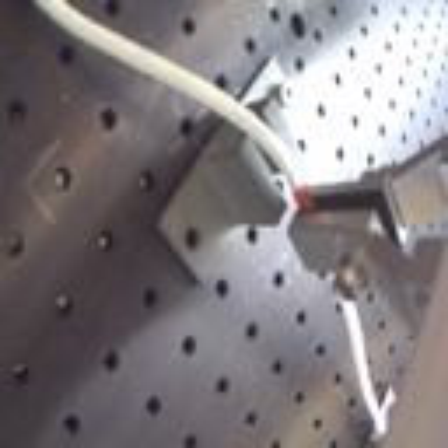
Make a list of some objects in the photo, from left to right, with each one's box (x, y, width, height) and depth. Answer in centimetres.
1. white cable: [35, 0, 266, 189], 12.4 cm
2. gray metal bracket: [158, 60, 129, 220], 14.7 cm

